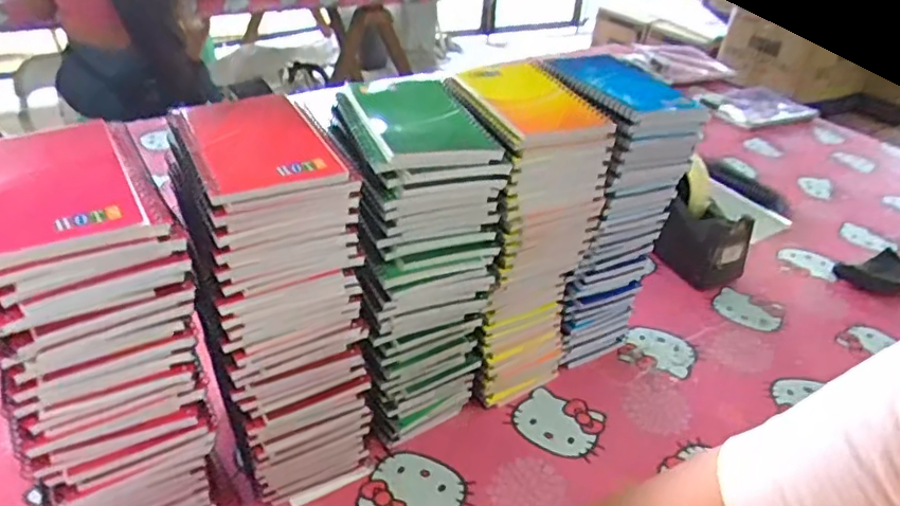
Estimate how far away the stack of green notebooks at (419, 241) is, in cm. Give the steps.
Opposite edges: (407, 79), (456, 414)
Real size: about 29.5 cm
Apparent size = sqrt((456 - 407)^2 + (414 - 79)^2) = 339 px
Focal length: about 610 px
Depth = focal length * real size / apparent size = 610 * 29.5 / 339 = 53.1 cm
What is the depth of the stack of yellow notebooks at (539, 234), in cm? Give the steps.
Opposite edges: (520, 62), (554, 379)
Real size: about 30.0 cm
Apparent size = sqrt((554 - 520)^2 + (379 - 62)^2) = 319 px
Depth = focal length * real size / apparent size = 610 * 30.0 / 319 = 57.4 cm
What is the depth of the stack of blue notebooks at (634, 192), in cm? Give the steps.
Opposite edges: (583, 55), (603, 355)
Real size: about 30.5 cm
Apparent size = sqrt((603 - 583)^2 + (355 - 55)^2) = 301 px
Depth = focal length * real size / apparent size = 610 * 30.5 / 301 = 61.8 cm
